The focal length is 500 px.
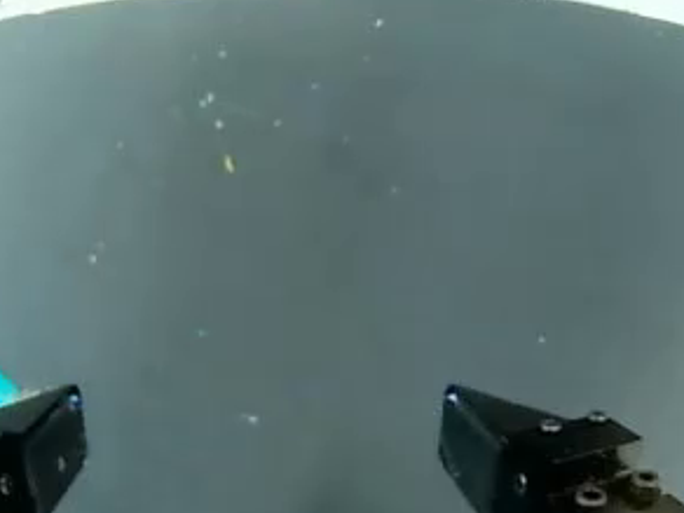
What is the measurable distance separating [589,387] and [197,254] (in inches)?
10.87

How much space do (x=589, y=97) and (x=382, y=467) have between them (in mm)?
261

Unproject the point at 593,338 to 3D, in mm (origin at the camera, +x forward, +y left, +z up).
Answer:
(260, -148, -49)

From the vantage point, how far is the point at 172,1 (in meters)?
0.382

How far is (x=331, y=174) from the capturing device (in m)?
0.320

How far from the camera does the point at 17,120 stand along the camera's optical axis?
441 millimetres

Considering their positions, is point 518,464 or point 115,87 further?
point 115,87

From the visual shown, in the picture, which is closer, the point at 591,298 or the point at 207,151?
the point at 591,298

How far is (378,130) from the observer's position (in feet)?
1.025

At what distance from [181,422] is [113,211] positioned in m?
0.180

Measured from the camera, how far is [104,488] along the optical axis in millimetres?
358

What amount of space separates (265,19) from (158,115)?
11.8 centimetres

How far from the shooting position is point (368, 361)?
30.1cm

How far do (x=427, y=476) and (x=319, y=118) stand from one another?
0.242m

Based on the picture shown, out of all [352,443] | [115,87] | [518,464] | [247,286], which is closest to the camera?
[518,464]

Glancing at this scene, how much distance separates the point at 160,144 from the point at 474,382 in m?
0.290

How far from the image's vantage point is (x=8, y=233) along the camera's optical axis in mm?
426

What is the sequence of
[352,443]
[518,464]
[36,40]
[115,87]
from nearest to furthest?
[518,464], [352,443], [115,87], [36,40]

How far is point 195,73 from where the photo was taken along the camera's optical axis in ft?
1.191

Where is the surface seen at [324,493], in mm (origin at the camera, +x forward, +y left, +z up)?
(301, 7, -155)

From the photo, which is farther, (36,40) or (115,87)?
(36,40)

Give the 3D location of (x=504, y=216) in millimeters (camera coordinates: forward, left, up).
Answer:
(284, -97, 22)

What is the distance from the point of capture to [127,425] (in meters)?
0.355
